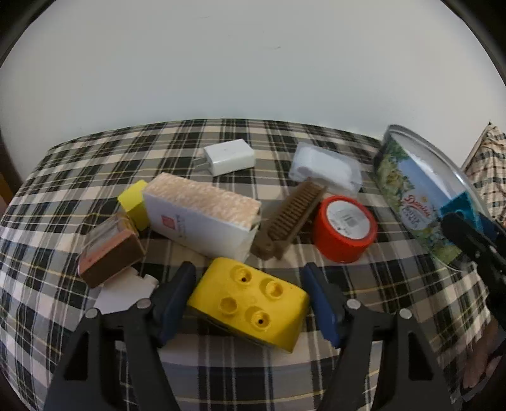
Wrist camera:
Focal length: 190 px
Operator: in terms of distance from the camera, is the white charger farther or closer than the brown case located at [109, 253]?
A: closer
B: farther
Robot: B
Operator: Which is it for the white box located at [202, 218] to reach the plaid cloth located at [95, 164]: farther from the camera, or closer to it?
A: closer
B: farther
Robot: B
Operator: On screen, must the white box located at [202, 218] move down or up to reach the yellow toy brick located at [253, 307]?
A: down
B: up
Robot: A
Operator: The plaid cloth located at [95, 164] stays put; if you carried the white charger there, would you move it right or left across the image?
A: right
B: left
Robot: B
Operator: Compared to the brown case located at [109, 253], is the brown comb more to the left or to the right in this photo?
A: right
B: left
Robot: A
Operator: If the brown comb located at [289, 221] marks the destination, how far should the white box located at [202, 218] travel left/right, up/down and forward/back as the camera sees it?
A: right 2 inches, down 0 inches, forward 2 inches
B: left 2 inches, down 0 inches, forward 2 inches
Robot: A
Operator: When the plaid cloth located at [95, 164] is moved to the red tape roll, does it go right or left in the photo?
A: right
B: left
Robot: A
